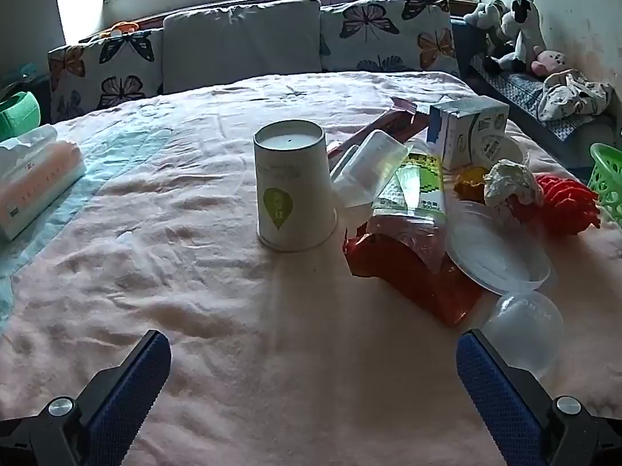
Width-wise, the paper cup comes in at 2.1 inches.
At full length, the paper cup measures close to 4.0 inches.
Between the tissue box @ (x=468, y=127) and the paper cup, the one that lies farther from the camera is the tissue box.
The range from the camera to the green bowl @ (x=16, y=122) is 15.5 inches.
